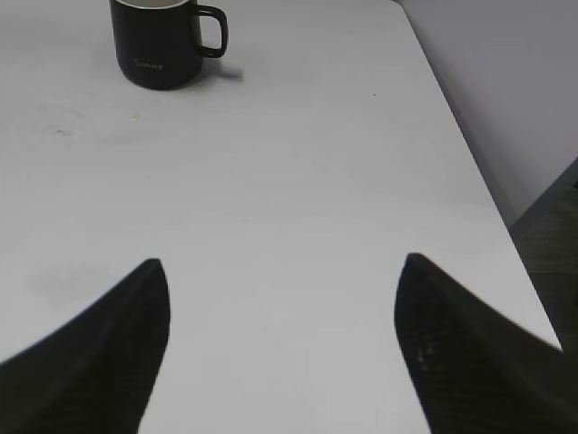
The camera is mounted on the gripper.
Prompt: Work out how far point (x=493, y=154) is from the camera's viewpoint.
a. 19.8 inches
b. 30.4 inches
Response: a.

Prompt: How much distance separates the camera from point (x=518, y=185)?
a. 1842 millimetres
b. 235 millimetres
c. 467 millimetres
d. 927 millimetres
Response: c.

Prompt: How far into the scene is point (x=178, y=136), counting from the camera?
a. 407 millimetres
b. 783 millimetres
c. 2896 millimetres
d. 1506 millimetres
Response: a.

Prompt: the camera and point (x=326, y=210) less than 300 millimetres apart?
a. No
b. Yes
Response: a.

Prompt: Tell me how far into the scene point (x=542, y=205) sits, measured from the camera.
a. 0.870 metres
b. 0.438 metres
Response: b.

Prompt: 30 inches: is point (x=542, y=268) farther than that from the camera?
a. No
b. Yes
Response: b.

